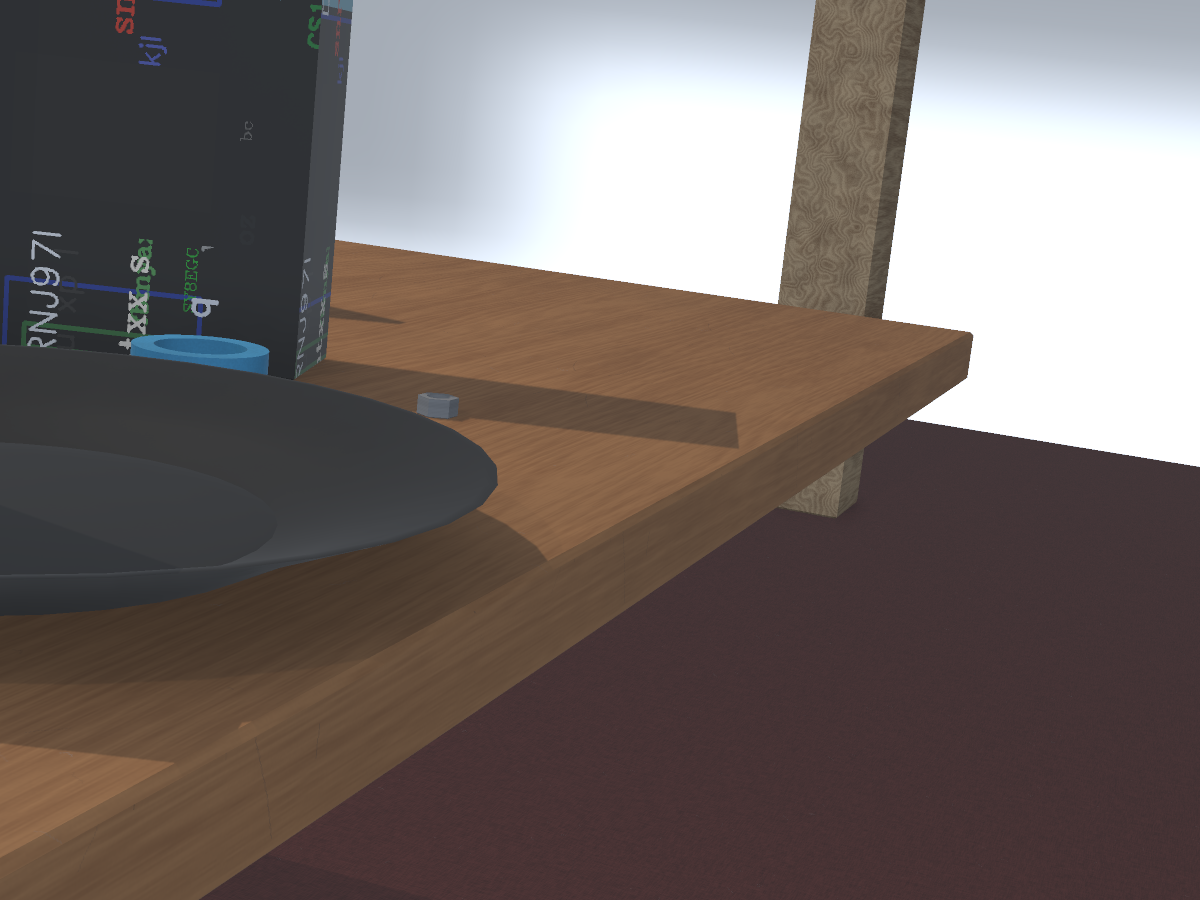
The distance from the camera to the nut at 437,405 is 0.65 m.
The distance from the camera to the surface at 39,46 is 0.67 m.
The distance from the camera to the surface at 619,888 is 1.86 m.
